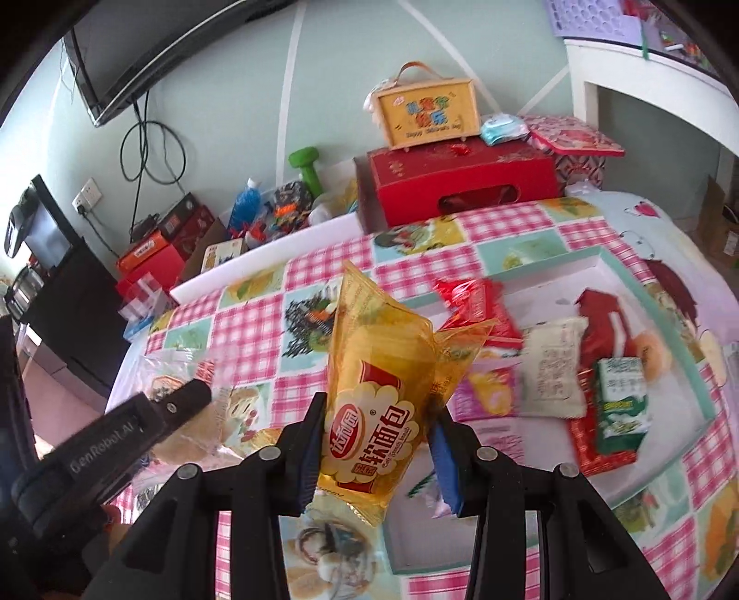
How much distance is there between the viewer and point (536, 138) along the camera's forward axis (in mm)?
402

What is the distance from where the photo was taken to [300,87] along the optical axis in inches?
17.85

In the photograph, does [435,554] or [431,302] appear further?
[431,302]

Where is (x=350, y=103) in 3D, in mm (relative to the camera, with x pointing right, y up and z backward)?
(-55, 504, -496)

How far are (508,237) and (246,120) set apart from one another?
62.9 centimetres

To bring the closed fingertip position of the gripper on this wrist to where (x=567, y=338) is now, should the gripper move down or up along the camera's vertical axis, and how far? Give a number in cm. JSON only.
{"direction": "up", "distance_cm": 2.7}

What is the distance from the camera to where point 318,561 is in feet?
0.56

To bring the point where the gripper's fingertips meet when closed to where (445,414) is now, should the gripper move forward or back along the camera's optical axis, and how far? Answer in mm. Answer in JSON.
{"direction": "back", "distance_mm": 30}

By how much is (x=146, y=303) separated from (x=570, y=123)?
1118 millimetres

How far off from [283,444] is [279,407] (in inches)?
8.18

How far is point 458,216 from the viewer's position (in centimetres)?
36.7

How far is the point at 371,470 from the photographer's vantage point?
0.311 feet

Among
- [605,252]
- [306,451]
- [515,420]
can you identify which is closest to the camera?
[306,451]

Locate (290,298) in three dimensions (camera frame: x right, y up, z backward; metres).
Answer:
(-0.111, 0.036, -0.362)

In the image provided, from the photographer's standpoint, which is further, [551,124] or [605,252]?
[551,124]

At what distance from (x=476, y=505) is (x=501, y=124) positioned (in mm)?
622

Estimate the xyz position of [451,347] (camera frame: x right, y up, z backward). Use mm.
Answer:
(28, -8, -101)

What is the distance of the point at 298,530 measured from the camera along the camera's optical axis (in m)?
0.19

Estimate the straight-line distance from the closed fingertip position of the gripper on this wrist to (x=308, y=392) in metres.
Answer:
0.17

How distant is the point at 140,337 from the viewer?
488mm

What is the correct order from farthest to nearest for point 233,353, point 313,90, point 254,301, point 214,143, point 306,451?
point 214,143 > point 313,90 > point 254,301 > point 233,353 > point 306,451

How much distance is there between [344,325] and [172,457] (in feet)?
0.43

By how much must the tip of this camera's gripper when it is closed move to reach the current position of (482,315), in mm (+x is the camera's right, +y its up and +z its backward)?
(86, 45, -89)

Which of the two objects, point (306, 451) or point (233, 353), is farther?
point (233, 353)

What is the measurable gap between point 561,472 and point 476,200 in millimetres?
464

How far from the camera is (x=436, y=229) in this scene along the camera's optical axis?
35.9 cm

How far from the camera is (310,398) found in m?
0.27
